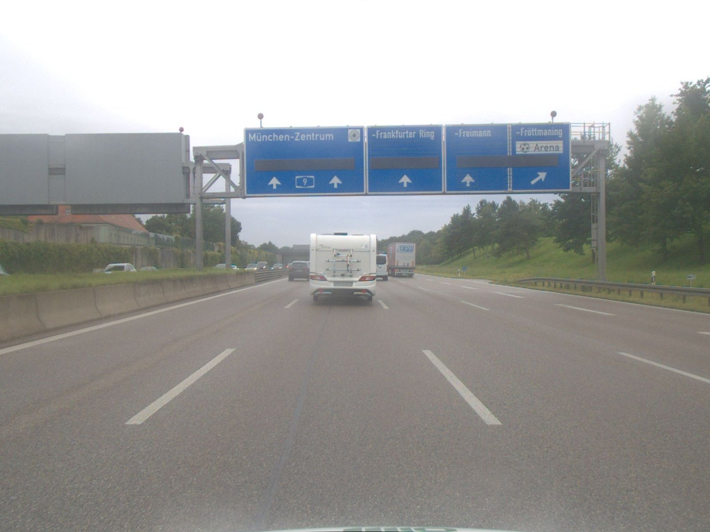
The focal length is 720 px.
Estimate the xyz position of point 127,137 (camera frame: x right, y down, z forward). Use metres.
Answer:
(-16.78, -9.07, 53.04)

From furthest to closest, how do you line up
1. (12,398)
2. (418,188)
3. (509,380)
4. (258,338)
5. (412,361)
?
(418,188) > (258,338) > (412,361) > (509,380) > (12,398)

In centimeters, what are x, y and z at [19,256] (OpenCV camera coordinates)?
(-3345, -87, 7172)

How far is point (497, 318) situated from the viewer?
20.2 m

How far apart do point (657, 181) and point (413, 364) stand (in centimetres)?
4578

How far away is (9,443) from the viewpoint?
6.04 metres

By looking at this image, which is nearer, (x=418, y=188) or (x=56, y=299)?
(x=56, y=299)

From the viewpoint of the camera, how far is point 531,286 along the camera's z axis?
47.8 metres

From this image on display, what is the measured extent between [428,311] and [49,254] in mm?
63266

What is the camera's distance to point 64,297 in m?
16.7

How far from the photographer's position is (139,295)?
22.6 meters

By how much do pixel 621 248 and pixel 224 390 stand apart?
7182 centimetres

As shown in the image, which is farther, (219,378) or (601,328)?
(601,328)

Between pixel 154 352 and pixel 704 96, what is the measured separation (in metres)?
53.9

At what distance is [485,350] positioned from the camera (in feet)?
42.1

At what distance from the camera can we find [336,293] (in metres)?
24.9

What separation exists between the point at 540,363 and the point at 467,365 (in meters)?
1.24

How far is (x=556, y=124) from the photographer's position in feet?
133

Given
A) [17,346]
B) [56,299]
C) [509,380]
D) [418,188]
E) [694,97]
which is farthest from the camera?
[694,97]

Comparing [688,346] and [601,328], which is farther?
[601,328]

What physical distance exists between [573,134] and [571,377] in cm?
3319

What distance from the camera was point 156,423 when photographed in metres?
6.80

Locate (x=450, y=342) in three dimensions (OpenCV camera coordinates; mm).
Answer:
(1882, 1435, 14131)
